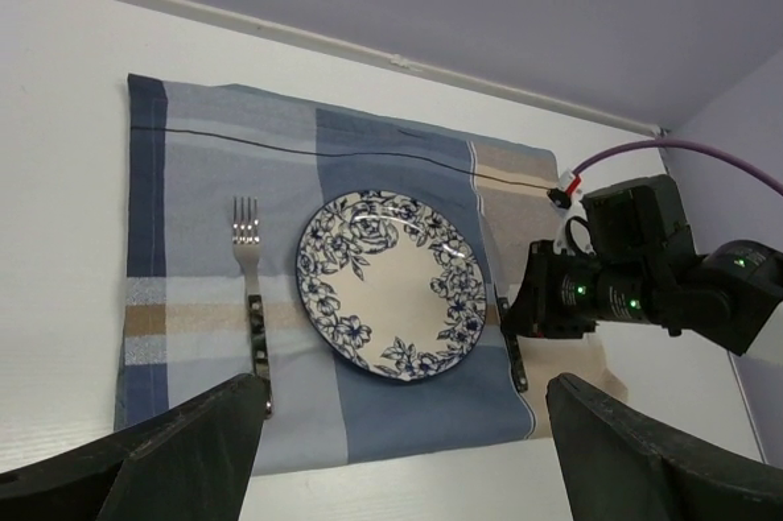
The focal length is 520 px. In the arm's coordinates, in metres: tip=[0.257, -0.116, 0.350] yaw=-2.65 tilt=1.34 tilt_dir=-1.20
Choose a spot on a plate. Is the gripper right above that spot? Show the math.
Plate: pixel (388, 276)
Going straight down, the gripper lands at: (241, 493)
Gap right in the picture ≈ 0.120 m
Gap up in the picture ≈ 0.226 m
Picture right, in the arm's axes = (cos(yaw), sin(yaw)) = (cos(-2.65), sin(-2.65)) = (-0.882, -0.472)
Picture up, in the arm's axes = (-sin(yaw), cos(yaw)) = (0.472, -0.882)
Move = gap right · picture right + gap up · picture up = 0.120 · (-0.882, -0.472) + 0.226 · (0.472, -0.882) = (0.001, -0.256) m
Goal = tip + move = (0.257, -0.116) + (0.001, -0.256) = (0.258, -0.372) m
Length of the move = √(0.001² + (-0.256)²) = 0.256 m
Lined up (within 0.02 m)? 0.256 ≥ 0.02, so no
